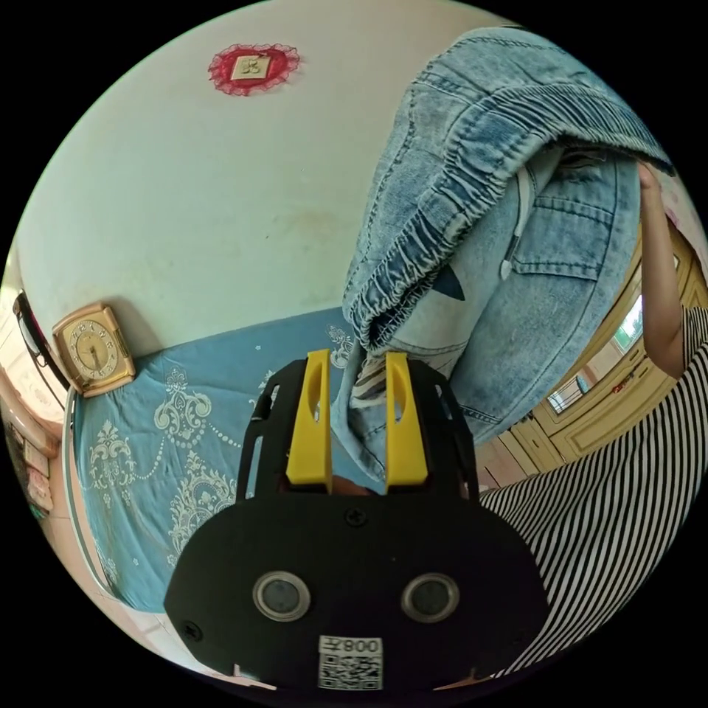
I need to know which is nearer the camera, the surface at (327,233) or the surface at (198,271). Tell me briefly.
The surface at (198,271) sits closer.
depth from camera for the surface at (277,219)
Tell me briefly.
The depth is 0.795 m.
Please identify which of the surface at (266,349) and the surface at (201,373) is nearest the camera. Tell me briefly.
The surface at (201,373) is nearer the lens.
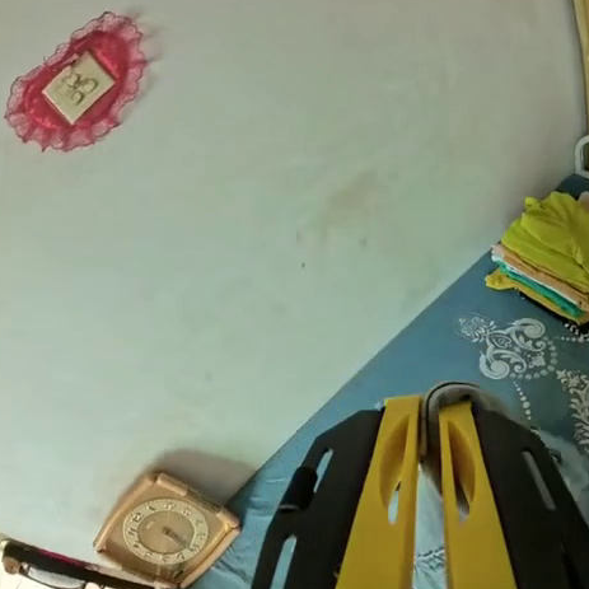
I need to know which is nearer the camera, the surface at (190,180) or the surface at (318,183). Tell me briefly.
The surface at (190,180) sits closer.
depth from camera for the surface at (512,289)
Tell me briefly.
The depth is 1.299 m.
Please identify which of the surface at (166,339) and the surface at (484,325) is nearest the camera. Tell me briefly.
The surface at (166,339) is nearer the lens.
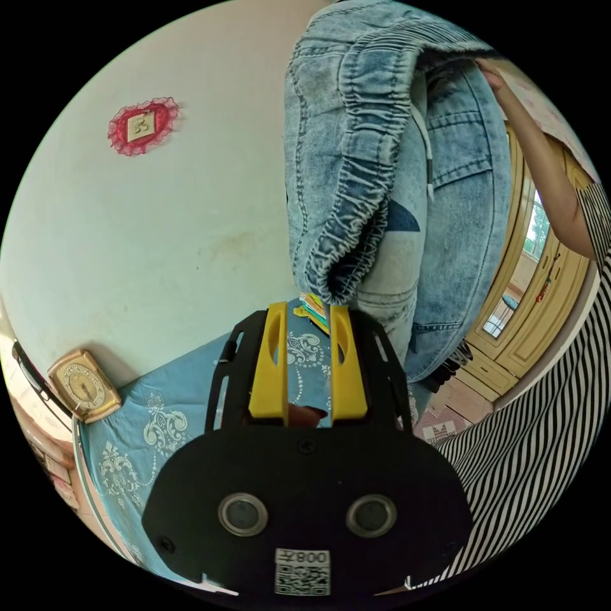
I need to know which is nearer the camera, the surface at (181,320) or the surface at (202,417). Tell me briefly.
The surface at (202,417) sits closer.
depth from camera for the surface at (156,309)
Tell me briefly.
The depth is 0.785 m.
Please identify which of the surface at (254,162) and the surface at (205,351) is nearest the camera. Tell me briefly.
The surface at (254,162) is nearer the lens.
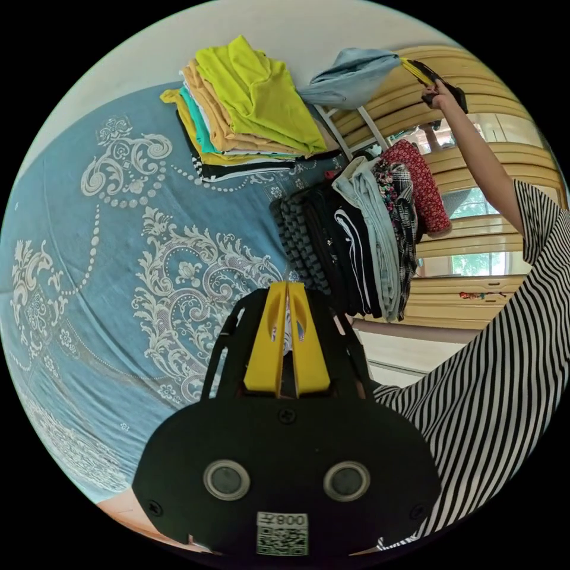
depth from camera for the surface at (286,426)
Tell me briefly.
The depth is 0.044 m.
